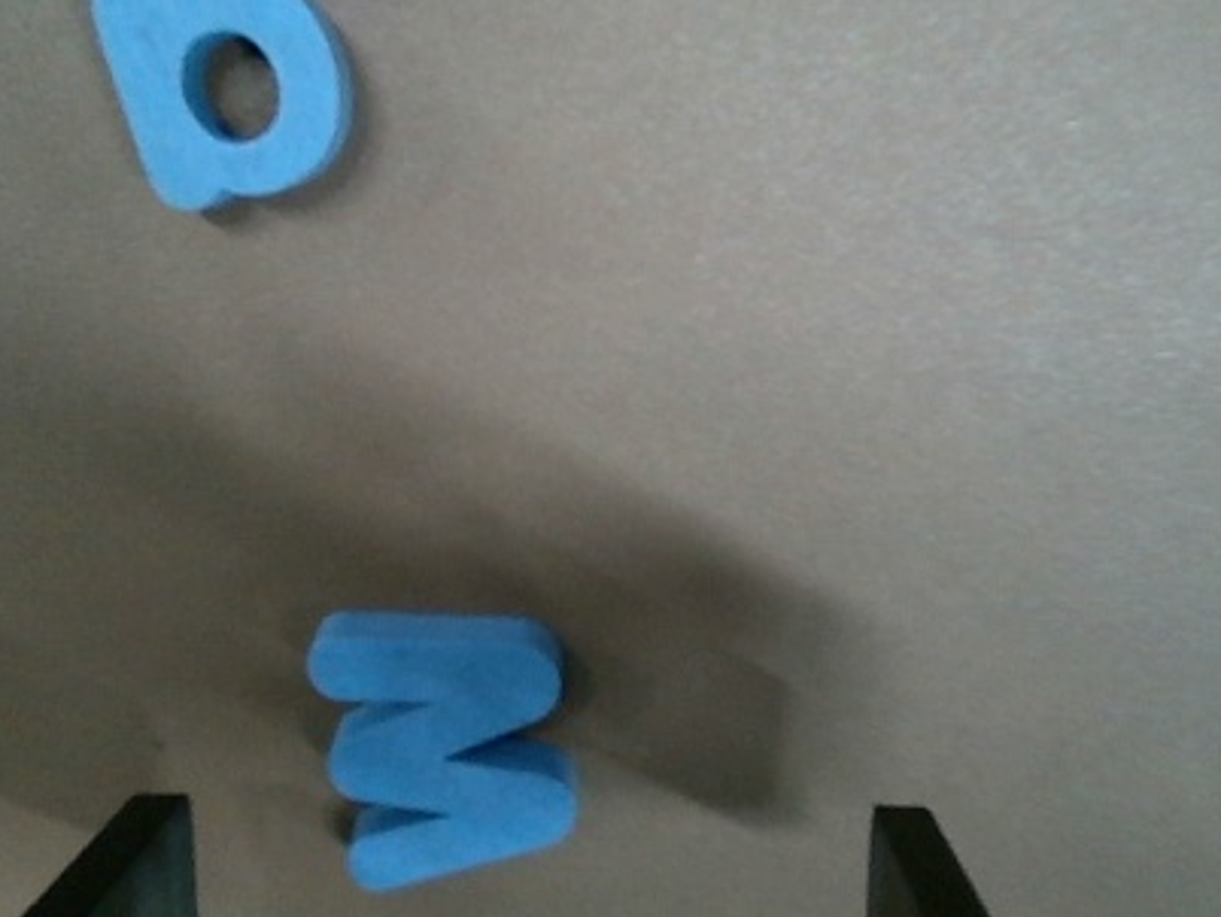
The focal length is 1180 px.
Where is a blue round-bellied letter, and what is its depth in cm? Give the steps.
Pixel: (220, 44)
Edges: (109, 76), (316, 7)
Span in pixels = sqrt((316 - 109)^2 + (76 - 7)^2) = 218 px
Physical span ≈ 2.3 cm
Distance = focal length * physical span / span in pixels = 1180 * 2.3 / 218 = 12.4 cm
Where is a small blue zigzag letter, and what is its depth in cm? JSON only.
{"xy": [441, 748], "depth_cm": 15.1}
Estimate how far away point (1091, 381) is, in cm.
15.0
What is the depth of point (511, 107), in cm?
13.5
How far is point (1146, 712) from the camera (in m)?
0.166
